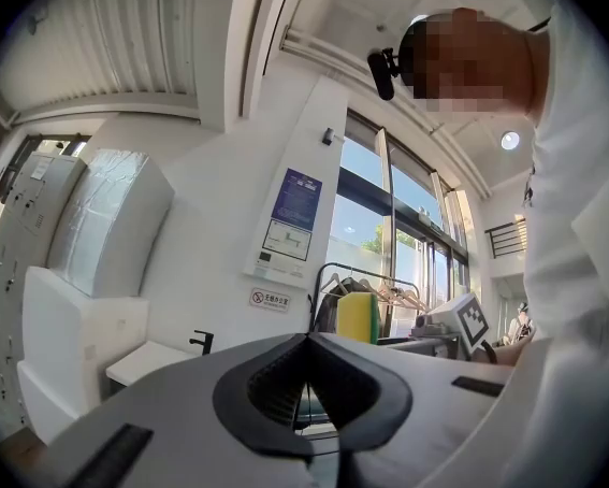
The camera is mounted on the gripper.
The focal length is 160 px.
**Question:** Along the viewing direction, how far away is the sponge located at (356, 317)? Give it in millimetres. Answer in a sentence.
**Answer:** Seen from the camera, the sponge located at (356, 317) lies at a depth of 167 mm.

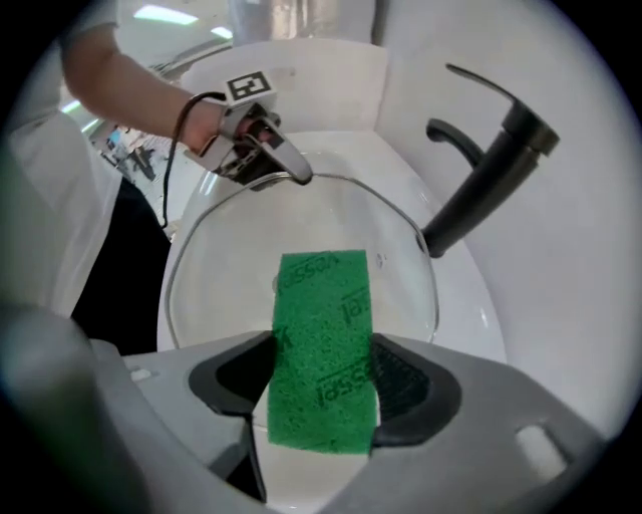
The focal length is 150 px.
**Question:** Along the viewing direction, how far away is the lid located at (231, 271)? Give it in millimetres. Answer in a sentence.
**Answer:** Seen from the camera, the lid located at (231, 271) lies at a depth of 169 mm.

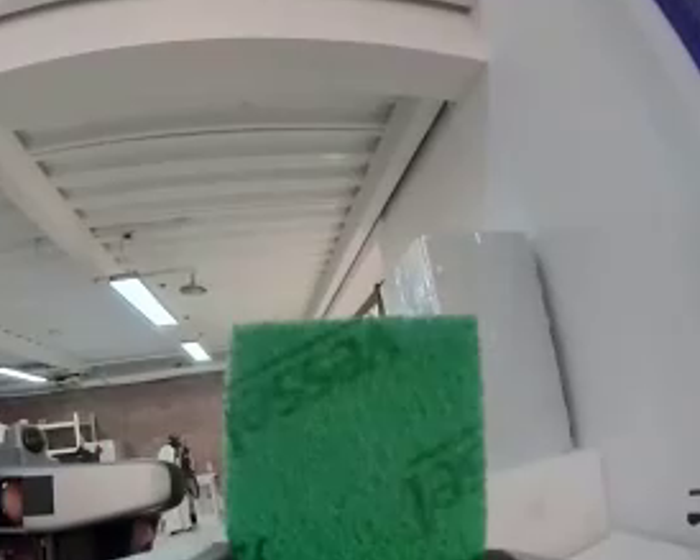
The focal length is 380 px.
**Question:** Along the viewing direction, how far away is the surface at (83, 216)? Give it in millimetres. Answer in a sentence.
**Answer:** Seen from the camera, the surface at (83, 216) lies at a depth of 2216 mm.

